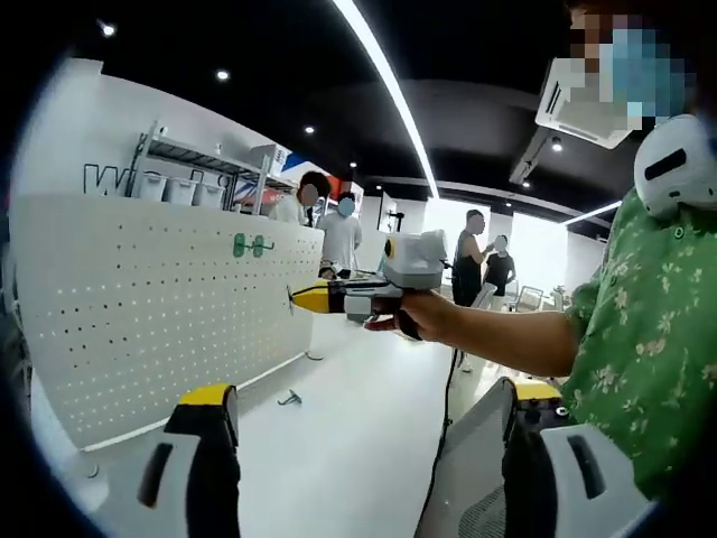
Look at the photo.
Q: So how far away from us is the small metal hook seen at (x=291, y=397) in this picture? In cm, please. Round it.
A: 45 cm.
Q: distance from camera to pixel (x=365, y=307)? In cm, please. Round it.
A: Estimated at 27 cm.
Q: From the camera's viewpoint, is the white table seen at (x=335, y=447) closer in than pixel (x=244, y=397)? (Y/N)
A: Y
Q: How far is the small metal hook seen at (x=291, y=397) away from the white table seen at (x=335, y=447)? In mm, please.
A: 162 mm
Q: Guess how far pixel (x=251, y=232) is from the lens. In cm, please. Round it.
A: About 41 cm from the camera.
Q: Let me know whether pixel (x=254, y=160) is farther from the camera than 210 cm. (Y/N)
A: Y
